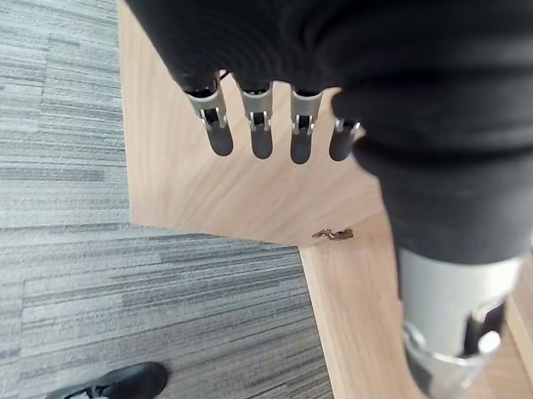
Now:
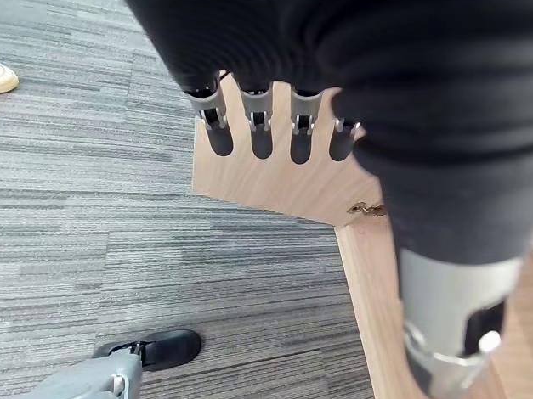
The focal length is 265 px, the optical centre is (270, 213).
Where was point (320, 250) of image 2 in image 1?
[284, 272]
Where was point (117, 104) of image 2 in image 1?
[28, 107]
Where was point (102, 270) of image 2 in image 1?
[19, 332]
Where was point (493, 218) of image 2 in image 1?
on the gripper
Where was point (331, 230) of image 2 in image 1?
[295, 248]
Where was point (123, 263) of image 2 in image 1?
[46, 320]
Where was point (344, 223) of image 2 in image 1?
[310, 244]
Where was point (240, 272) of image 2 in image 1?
[196, 310]
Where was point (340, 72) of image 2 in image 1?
on the gripper
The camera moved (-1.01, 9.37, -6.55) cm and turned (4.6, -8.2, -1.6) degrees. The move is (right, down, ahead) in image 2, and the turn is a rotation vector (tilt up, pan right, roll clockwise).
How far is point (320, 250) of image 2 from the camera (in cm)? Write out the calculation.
Same point in image 1: (284, 272)
Lens distortion: small
Corrected for the turn = (284, 272) rotated by (-4.6, 8.2, 1.6) degrees = (321, 297)
Parallax in y = 297 − 250 = 47 px
Pixels from centre = 297 − 213 = 84 px
Depth = (focal length × move down − pixels from centre × move ahead) ÷ parallax = (265 × 9.37 − 84 × (-6.55)) ÷ 47 = (2483.05 − (-550.2)) ÷ 47 = 3033.25 ÷ 47 = 64.5 cm
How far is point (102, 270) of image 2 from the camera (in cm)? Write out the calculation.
Same point in image 1: (19, 332)
Lens distortion: small
Corrected for the turn = (19, 332) rotated by (-4.6, 8.2, 1.6) degrees = (72, 337)
Parallax in y = 337 − 270 = 67 px
Pixels from centre = 337 − 213 = 124 px
Depth = (focal length × move down − pixels from centre × move ahead) ÷ parallax = (265 × 9.37 − 124 × (-6.55)) ÷ 67 = (2483.05 − (-812.2)) ÷ 67 = 3295.25 ÷ 67 = 49.2 cm
